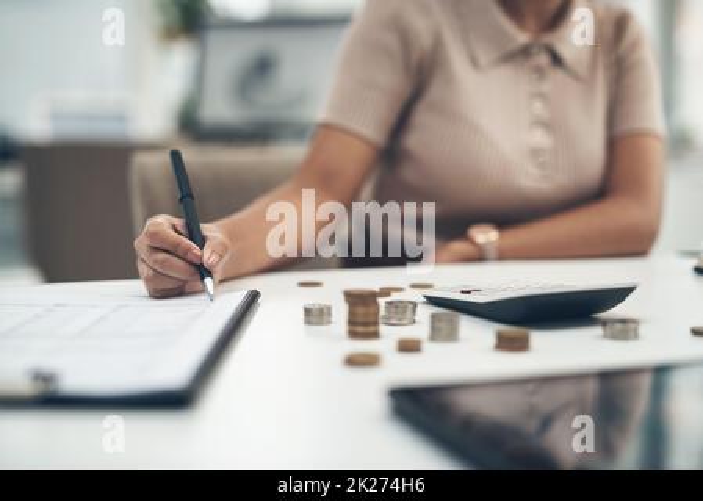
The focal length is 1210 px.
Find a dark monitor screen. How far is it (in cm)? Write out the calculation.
Position in the image: (265, 75)
Edge pixels: (194, 111), (348, 21)
Span in the image = sqrt((348 - 194)^2 + (111 - 21)^2) = 178 px
Actual span: about 41.0 cm
Distance = focal length * actual span / span in the image = 1210 * 41.0 / 178 = 278.7 cm
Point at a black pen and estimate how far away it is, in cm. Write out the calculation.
Position in the image: (191, 216)
Edge pixels: (174, 151), (212, 299)
Span in the image = sqrt((212 - 174)^2 + (299 - 151)^2) = 153 px
Actual span: about 14.6 cm
Distance = focal length * actual span / span in the image = 1210 * 14.6 / 153 = 115.5 cm
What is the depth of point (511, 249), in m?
1.429
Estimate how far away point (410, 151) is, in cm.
155.0
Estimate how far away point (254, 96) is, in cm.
279.9
